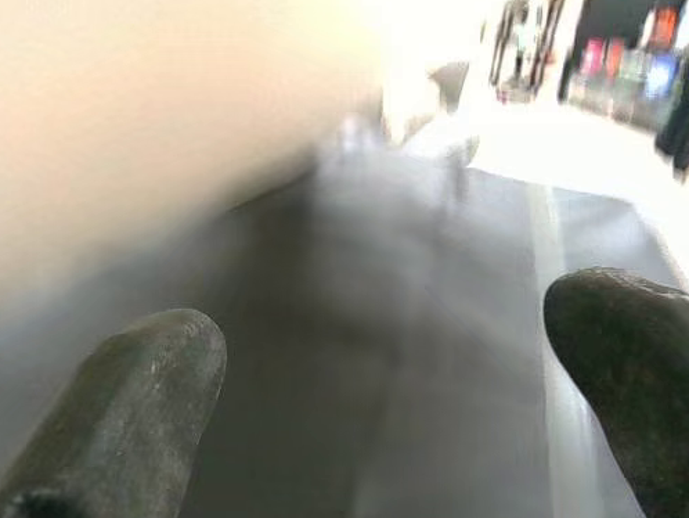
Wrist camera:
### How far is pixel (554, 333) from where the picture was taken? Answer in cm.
It's 10.1 cm away.

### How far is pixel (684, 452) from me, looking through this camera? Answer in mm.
Roughly 68 mm from the viewpoint.

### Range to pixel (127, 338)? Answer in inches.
3.0 in.

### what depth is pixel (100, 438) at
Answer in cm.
Roughly 6.2 cm.

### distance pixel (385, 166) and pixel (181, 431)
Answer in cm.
Looks like 69.7 cm.

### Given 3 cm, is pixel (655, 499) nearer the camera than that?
Nope

